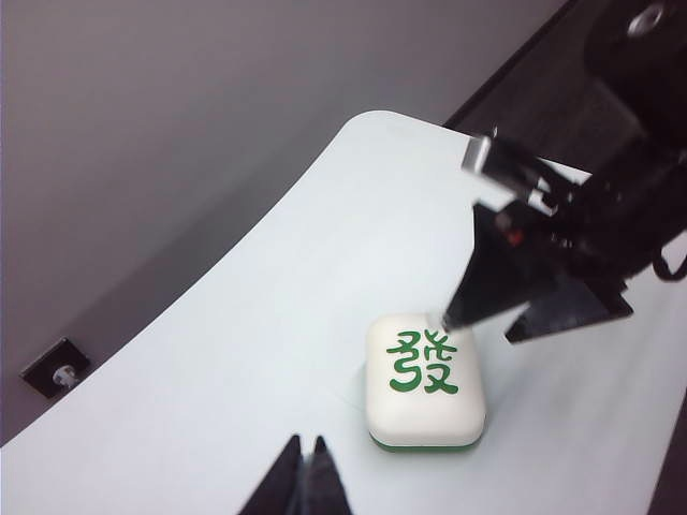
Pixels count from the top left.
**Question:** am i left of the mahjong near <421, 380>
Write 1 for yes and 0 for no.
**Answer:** 1

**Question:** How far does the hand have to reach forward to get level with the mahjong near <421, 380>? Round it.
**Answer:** 20 cm

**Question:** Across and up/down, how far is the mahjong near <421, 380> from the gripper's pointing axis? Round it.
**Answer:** right 6 cm, down 17 cm

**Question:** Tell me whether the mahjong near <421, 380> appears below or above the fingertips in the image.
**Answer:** above

